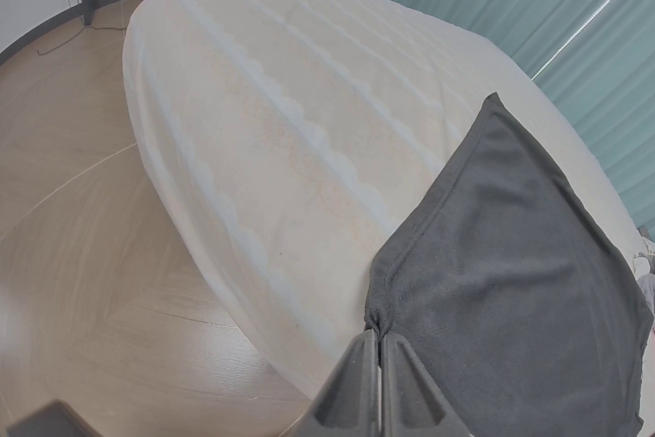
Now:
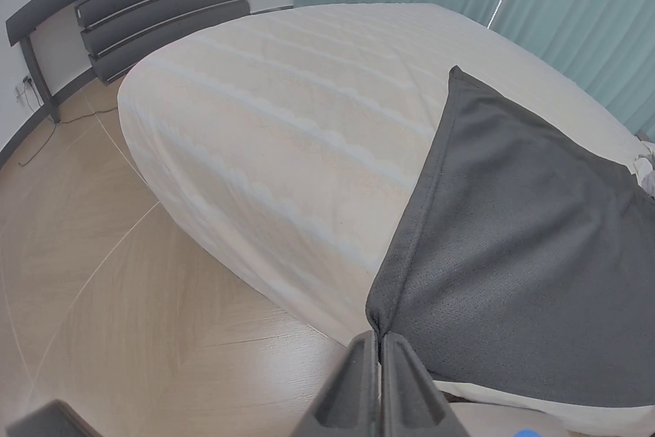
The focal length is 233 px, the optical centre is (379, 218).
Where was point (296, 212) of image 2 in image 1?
[232, 217]
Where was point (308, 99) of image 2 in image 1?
[308, 79]
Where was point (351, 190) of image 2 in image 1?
[310, 212]
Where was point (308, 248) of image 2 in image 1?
[237, 265]
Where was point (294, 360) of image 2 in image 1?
[222, 353]
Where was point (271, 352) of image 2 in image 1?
[200, 337]
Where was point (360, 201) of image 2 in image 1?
[316, 231]
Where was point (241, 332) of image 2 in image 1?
[176, 305]
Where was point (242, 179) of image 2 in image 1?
[190, 151]
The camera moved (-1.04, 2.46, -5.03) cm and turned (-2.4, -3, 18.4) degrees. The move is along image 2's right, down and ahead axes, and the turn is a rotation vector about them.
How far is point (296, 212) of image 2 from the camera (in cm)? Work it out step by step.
Match in image 1: (232, 217)
Lens distortion: too large to triangulate
Depth ~ 17.6 cm
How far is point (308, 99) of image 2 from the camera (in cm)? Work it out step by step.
Match in image 1: (308, 79)
Lens distortion: too large to triangulate
Depth ~ 21.9 cm
